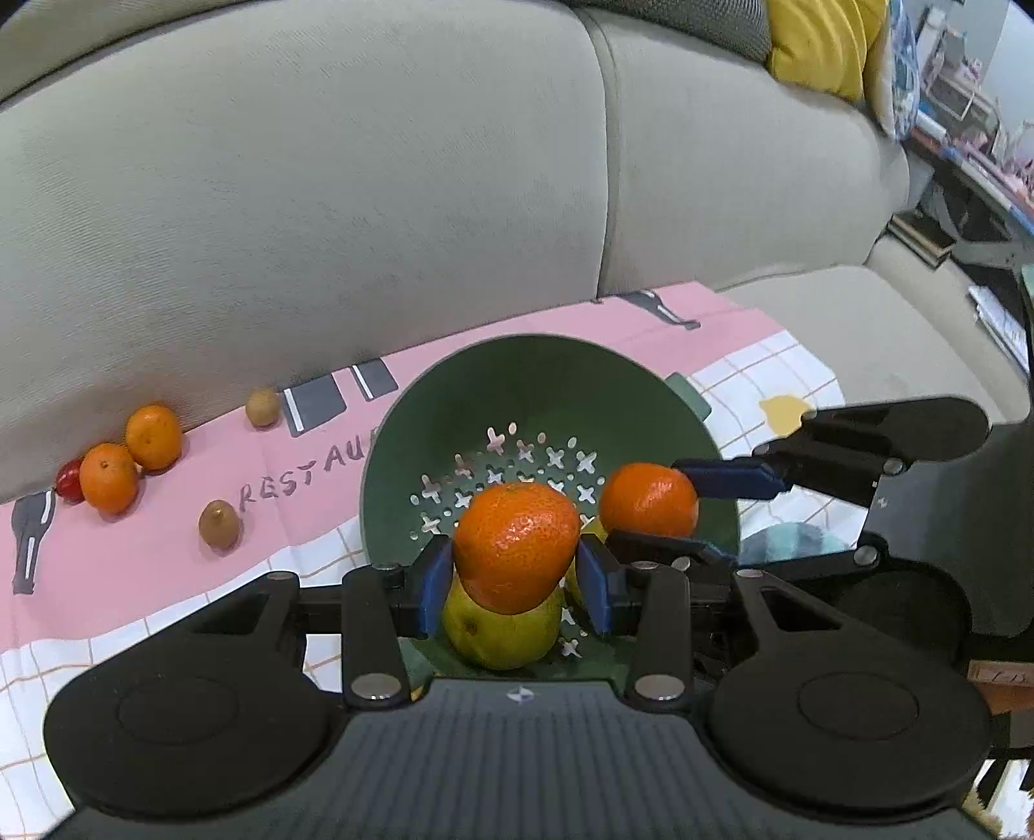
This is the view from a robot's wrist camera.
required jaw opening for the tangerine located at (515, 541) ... 3.2 centimetres.
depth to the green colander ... 28.6 centimetres.
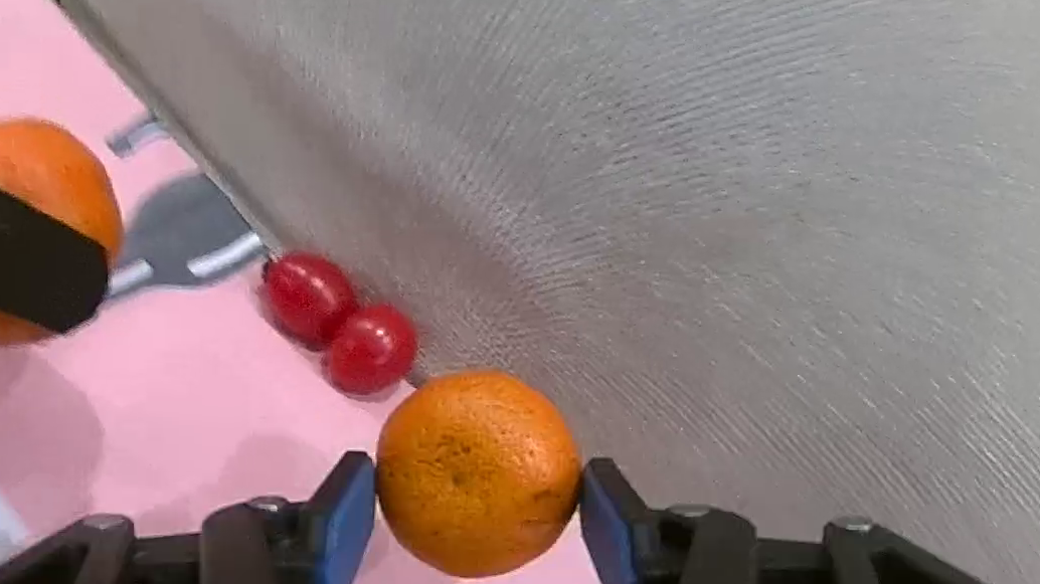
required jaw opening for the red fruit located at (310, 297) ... 3.0 centimetres.
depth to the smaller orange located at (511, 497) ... 11.3 centimetres.
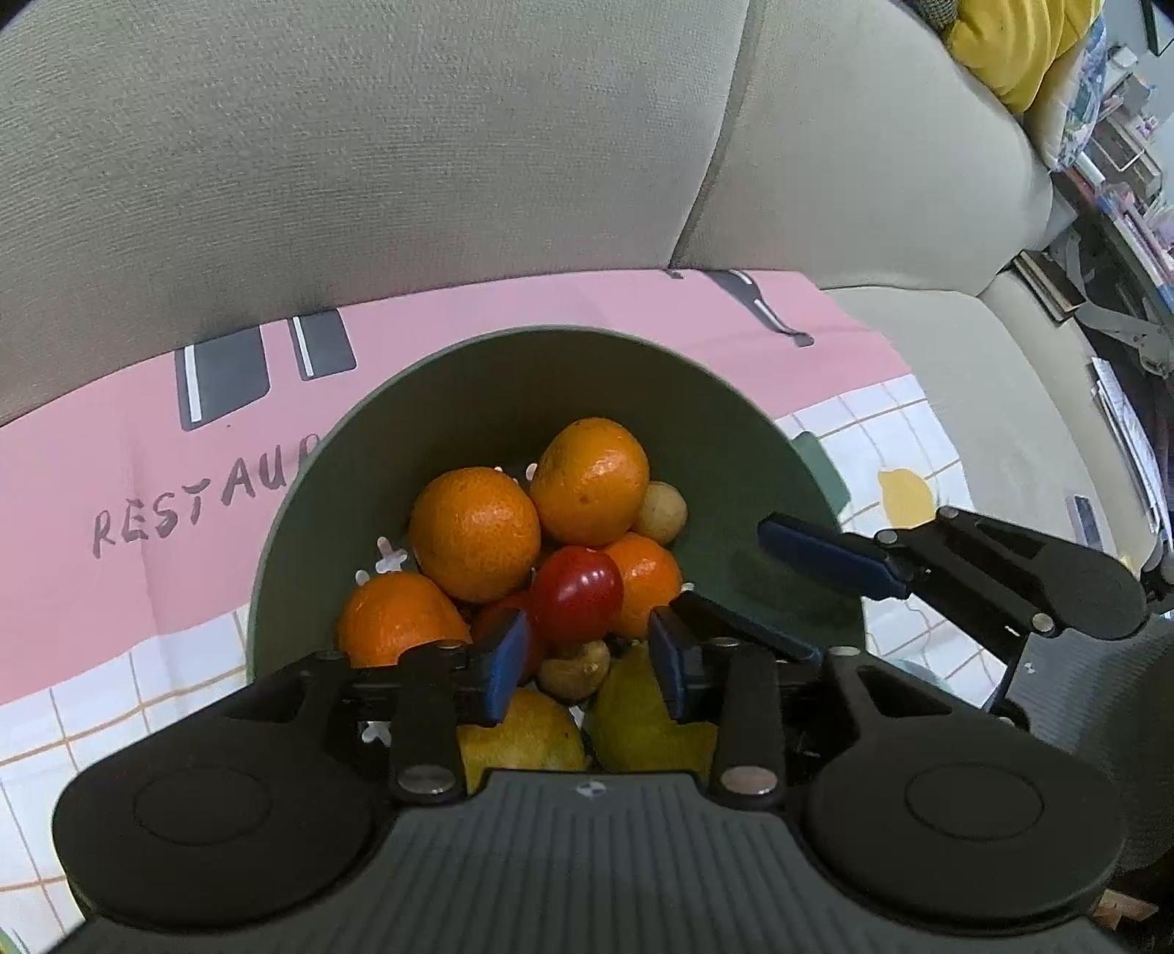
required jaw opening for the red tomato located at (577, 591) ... 2.7 centimetres.
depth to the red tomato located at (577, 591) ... 15.6 centimetres.
